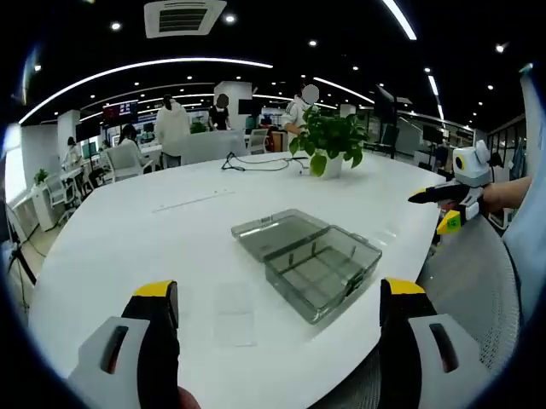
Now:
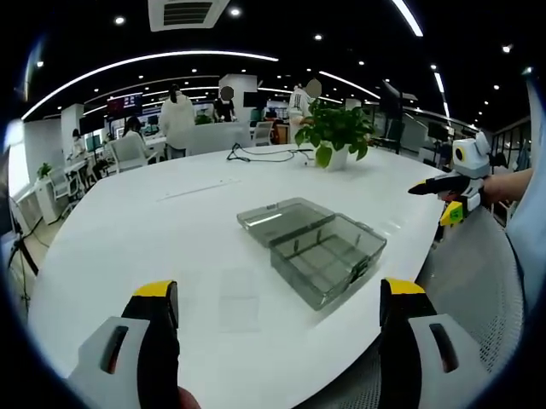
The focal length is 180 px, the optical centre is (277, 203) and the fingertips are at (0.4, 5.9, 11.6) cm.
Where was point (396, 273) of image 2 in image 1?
[395, 275]
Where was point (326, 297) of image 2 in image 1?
[320, 312]
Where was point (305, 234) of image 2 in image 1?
[300, 247]
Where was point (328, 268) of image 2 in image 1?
[323, 281]
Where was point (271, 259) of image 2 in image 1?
[266, 274]
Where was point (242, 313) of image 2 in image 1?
[238, 328]
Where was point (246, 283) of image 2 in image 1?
[241, 298]
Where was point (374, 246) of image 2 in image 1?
[369, 258]
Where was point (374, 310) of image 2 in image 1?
[373, 313]
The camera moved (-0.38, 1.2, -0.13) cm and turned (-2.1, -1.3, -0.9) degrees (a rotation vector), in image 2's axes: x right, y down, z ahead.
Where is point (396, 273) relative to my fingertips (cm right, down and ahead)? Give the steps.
In image 1: (395, 275)
Lens distortion: too large to triangulate
Depth ≈ 24.1 cm
Right of the camera ≈ 20.2 cm
Down from the camera ≈ 11.8 cm
From the fingertips = (right, down, depth) - fingertips = (20.2, 11.8, 24.1) - (0.4, 5.9, 11.6) = (19.8, 5.9, 12.5) cm
Is that point where the fingertips would close? no
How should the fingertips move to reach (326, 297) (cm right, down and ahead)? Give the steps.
In image 1: (320, 312)
Lens distortion: too large to triangulate
Depth ≈ 17.8 cm
Right of the camera ≈ 5.5 cm
Down from the camera ≈ 10.6 cm
From the fingertips = (right, down, depth) - fingertips = (5.5, 10.6, 17.8) - (0.4, 5.9, 11.6) = (5.1, 4.7, 6.2) cm
Is that point where the fingertips would close? no
